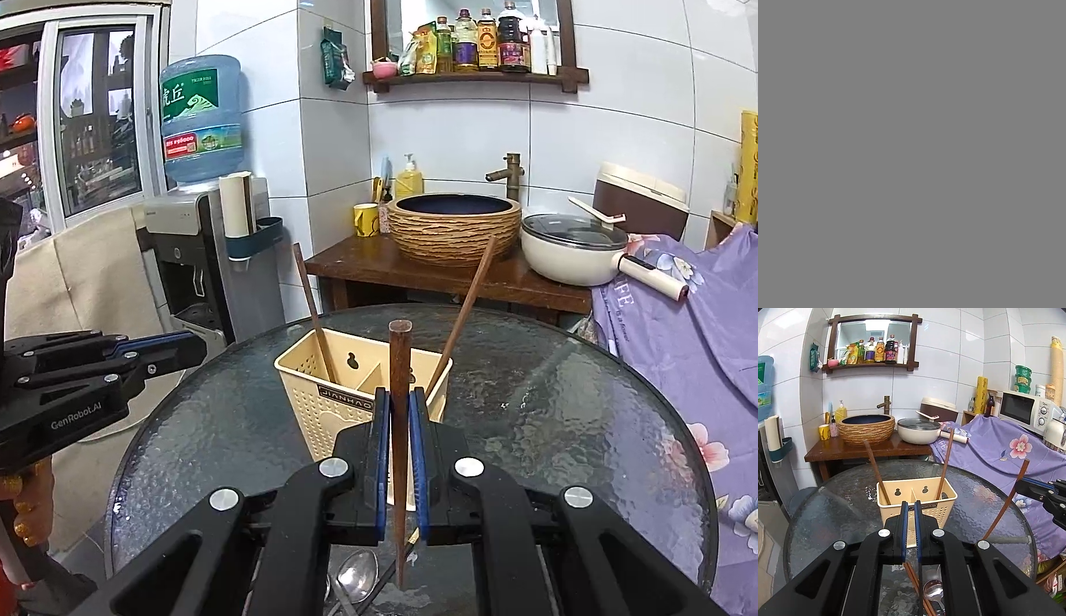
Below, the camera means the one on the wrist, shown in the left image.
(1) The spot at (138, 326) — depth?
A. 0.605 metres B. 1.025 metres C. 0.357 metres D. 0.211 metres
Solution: B. 1.025 metres
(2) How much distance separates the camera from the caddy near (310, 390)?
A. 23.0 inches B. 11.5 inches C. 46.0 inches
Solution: B. 11.5 inches
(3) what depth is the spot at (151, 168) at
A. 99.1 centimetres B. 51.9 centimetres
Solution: A. 99.1 centimetres
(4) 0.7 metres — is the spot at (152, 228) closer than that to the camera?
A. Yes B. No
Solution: B. No
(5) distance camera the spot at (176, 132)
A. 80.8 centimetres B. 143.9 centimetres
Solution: A. 80.8 centimetres
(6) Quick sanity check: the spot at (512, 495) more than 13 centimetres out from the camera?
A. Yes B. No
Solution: B. No
